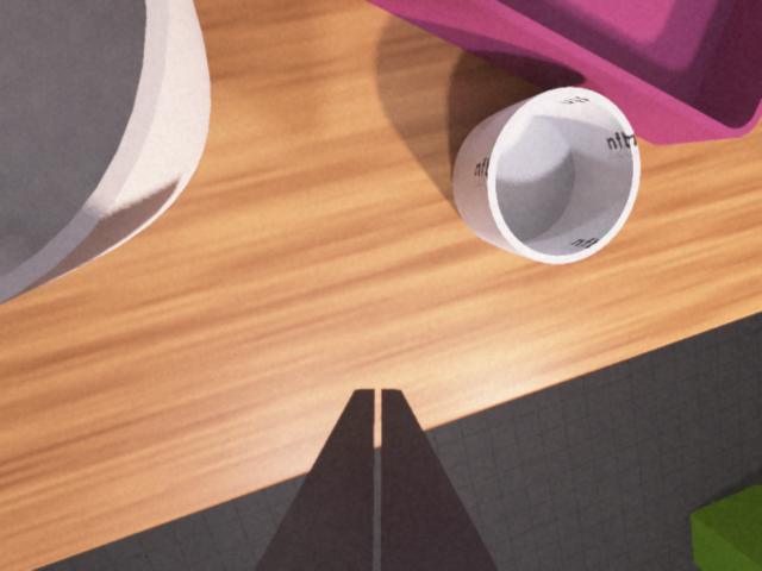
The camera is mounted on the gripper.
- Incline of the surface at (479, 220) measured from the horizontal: 87°
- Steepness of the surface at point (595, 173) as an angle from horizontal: 87°
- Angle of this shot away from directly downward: 18°
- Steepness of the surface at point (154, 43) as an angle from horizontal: 0°
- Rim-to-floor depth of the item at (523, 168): 2.5 cm
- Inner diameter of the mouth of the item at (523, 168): 4.3 cm
